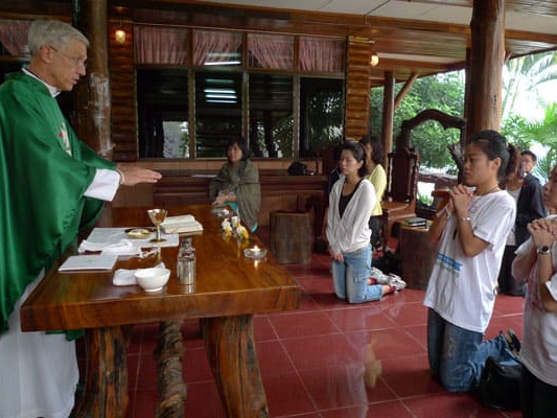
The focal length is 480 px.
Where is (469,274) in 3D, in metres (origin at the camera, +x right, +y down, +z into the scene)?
(1.14, 0.39, 2.80)

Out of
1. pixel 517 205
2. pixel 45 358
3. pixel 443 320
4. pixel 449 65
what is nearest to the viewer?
pixel 45 358

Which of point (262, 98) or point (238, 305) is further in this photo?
point (262, 98)

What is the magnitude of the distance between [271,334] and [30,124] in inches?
91.2

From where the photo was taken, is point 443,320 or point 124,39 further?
point 124,39

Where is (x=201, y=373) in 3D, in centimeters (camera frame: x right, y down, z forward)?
(-50, 108, 317)

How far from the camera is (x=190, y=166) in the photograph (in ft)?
27.9

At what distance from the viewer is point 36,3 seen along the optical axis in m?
7.30

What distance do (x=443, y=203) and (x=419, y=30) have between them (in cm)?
439

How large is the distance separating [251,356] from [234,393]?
176mm

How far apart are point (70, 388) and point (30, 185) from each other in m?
1.21

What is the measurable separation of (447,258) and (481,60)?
304cm

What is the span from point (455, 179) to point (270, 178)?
21.0ft

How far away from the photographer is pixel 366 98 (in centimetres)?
910

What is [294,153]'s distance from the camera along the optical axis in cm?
899

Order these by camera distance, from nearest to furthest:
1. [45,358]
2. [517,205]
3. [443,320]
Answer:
[45,358] → [443,320] → [517,205]

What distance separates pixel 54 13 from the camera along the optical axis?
24.8 ft

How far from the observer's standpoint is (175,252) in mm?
2364

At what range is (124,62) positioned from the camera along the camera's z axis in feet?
25.9

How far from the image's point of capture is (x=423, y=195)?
44.1 ft

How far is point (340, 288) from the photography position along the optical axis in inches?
181

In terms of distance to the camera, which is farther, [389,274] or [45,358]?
[389,274]

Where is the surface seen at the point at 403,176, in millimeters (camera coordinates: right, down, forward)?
(1826, -479, 6902)
